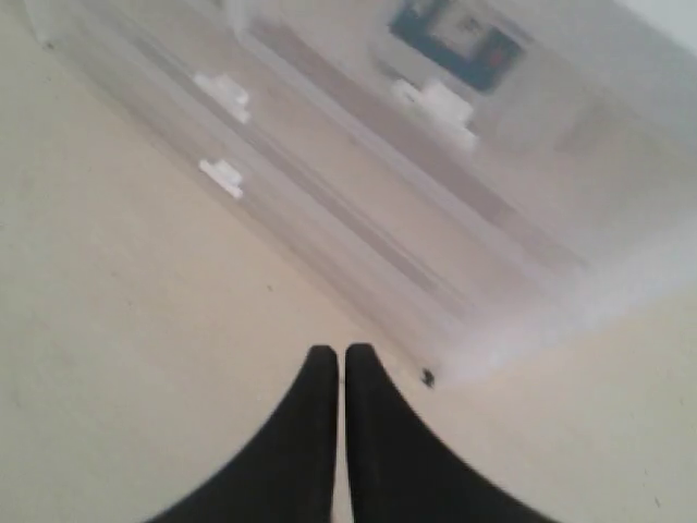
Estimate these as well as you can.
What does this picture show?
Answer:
A dark two-fingered gripper points toward a translucent plastic container with small white pieces, on a pale beige surface.
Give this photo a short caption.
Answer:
Gripper above clear plastic container
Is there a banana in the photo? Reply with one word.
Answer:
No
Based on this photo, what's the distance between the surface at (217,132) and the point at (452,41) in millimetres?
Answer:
158 millimetres.
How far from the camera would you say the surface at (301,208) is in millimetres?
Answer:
294 millimetres.
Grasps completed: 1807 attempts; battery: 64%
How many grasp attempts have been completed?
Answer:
1807 grasp attempts have been completed.
